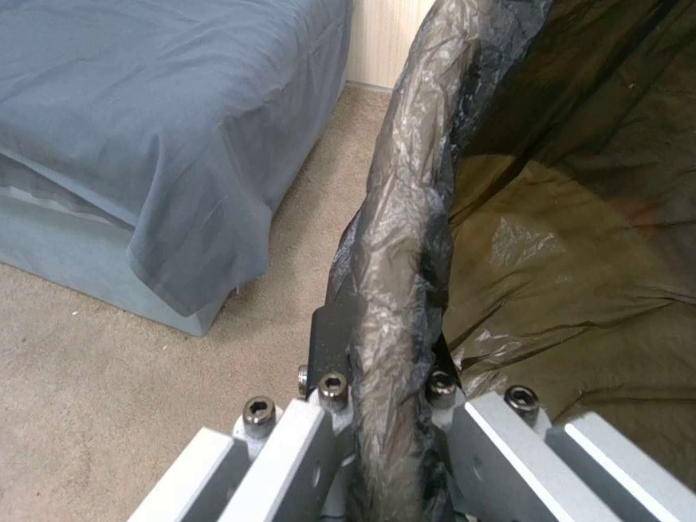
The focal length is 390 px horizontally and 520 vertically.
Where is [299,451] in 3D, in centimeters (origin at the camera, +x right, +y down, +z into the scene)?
(-1.1, 3.1, 8.4)

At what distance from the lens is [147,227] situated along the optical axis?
0.41 meters

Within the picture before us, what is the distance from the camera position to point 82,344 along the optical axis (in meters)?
0.58

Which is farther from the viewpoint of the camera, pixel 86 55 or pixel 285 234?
pixel 285 234

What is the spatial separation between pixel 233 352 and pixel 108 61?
341 millimetres

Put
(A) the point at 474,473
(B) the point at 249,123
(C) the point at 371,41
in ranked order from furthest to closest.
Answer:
(C) the point at 371,41
(B) the point at 249,123
(A) the point at 474,473

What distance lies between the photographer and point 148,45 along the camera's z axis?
0.52 metres

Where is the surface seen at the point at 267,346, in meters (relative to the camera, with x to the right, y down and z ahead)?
(-0.126, 0.100, 0.603)

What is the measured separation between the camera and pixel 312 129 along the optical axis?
724 mm

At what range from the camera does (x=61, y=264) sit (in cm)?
60.3

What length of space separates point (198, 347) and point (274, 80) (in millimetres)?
322

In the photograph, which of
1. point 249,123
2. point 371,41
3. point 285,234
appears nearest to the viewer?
point 249,123

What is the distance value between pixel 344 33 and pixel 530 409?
860 millimetres

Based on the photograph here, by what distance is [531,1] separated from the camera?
4.92 inches

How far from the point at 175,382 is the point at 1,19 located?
1.552 ft

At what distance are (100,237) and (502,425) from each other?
571 mm

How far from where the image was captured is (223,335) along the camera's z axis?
0.61m

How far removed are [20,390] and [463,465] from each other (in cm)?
67.4

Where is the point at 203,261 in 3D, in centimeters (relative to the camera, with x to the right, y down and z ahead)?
(-17.2, 0.0, 45.8)

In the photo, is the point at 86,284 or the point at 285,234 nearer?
the point at 86,284

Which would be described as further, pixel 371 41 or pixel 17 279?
pixel 371 41

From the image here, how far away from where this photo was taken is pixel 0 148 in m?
0.43

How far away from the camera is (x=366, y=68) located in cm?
107.8
